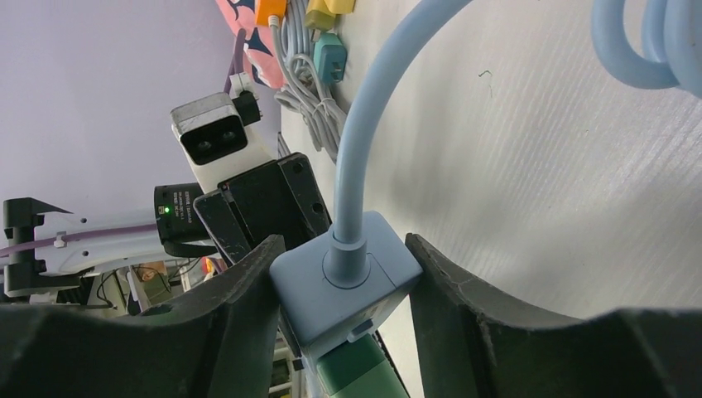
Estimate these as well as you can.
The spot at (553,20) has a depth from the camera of 6.4 in.
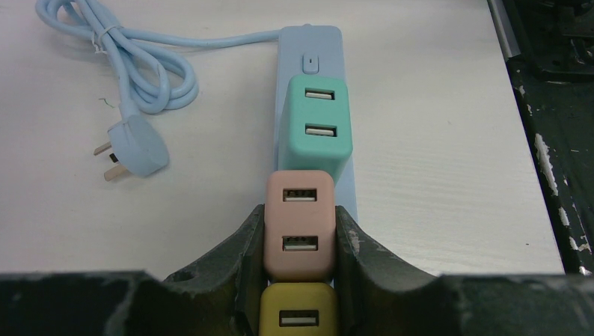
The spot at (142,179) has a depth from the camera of 8.4 in.
